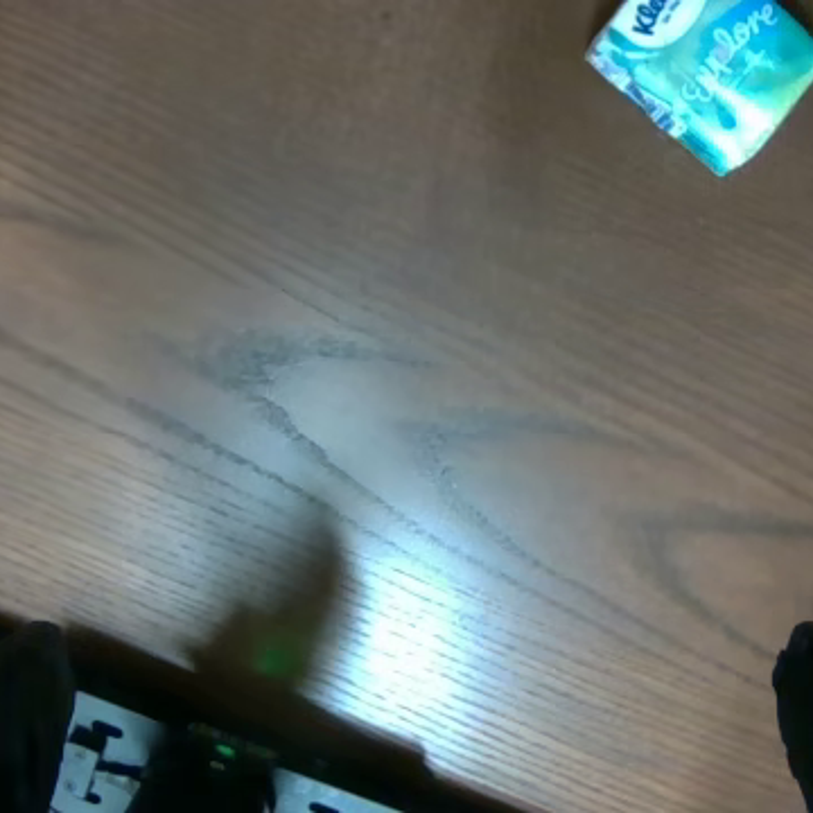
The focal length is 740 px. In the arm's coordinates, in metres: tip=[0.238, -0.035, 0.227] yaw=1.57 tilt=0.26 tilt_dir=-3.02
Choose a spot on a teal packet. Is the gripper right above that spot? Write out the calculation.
Teal packet: pixel (714, 64)
Where the gripper would land: (429, 379)
Offset right in the picture ≈ 0.104 m
Offset up in the picture ≈ 0.125 m
Picture right, in the arm's axes = (cos(yaw), sin(yaw)) = (cos(1.57), sin(1.57)) = (0.001, 1.000)
Picture up, in the arm's axes = (-sin(yaw), cos(yaw)) = (-1.000, 0.001)
Move = offset right × picture right + offset up × picture up = 0.104 × (0.001, 1.000) + 0.125 × (-1.000, 0.001) = (-0.125, 0.104) m
Goal = tip + move = (0.238, -0.035) + (-0.125, 0.104) = (0.113, 0.069) m
Distance to move = √((-0.125)² + 0.104²) = 0.163 m
Lined up (within 0.02 m)? 0.163 ≥ 0.02, so no
